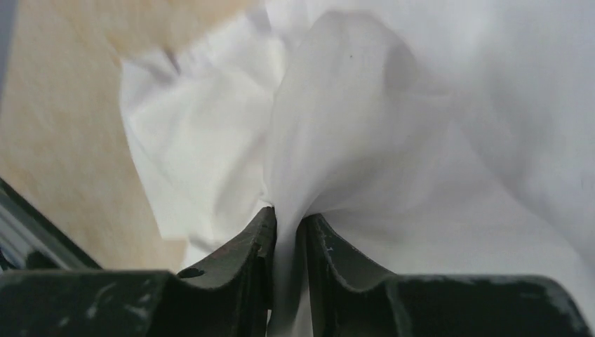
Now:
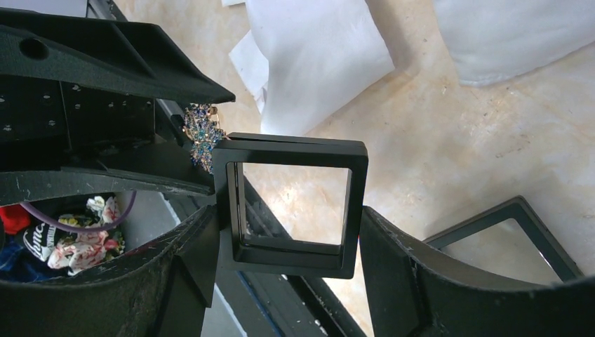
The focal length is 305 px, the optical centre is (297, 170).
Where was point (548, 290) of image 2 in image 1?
on the gripper
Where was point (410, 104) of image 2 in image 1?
hidden
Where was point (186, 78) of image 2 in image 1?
moved
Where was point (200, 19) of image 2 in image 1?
[129, 210]
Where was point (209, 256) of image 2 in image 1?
on the gripper
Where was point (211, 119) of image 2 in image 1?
moved
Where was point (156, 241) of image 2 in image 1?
on the gripper
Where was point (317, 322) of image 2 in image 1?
out of view
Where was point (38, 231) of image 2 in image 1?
out of view
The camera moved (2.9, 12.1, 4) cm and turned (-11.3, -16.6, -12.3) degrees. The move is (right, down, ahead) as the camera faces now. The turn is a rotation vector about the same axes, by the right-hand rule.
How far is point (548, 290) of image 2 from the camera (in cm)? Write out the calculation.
Same point in image 1: it moves with the camera, so can't triangulate
Estimated depth ≈ 4.0 cm
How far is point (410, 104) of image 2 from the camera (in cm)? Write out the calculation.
Same point in image 1: hidden, so can't triangulate
Estimated depth ≈ 21.5 cm
